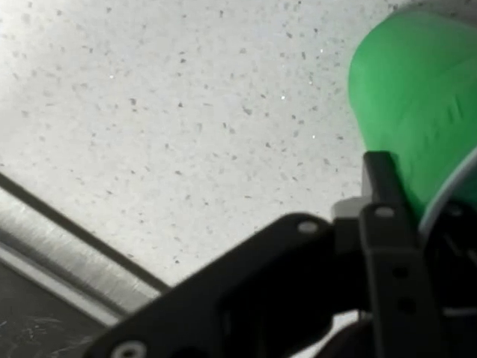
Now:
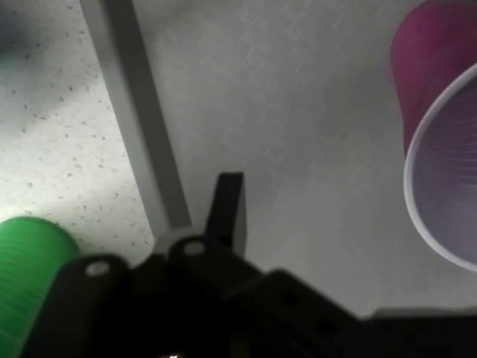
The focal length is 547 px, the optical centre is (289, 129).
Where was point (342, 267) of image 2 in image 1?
out of view
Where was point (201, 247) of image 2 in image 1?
on the gripper
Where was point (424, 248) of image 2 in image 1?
out of view
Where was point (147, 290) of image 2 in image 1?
on the gripper
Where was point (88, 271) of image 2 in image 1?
on the gripper
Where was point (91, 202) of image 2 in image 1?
out of view
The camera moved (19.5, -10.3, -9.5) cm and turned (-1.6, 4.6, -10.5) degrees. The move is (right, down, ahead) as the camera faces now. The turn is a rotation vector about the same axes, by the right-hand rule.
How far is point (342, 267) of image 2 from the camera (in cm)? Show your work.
Match in image 1: out of view, so can't triangulate
Estimated depth ≈ 35.3 cm
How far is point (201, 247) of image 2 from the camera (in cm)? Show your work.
Match in image 1: it moves with the camera, so can't triangulate
Estimated depth ≈ 11.2 cm
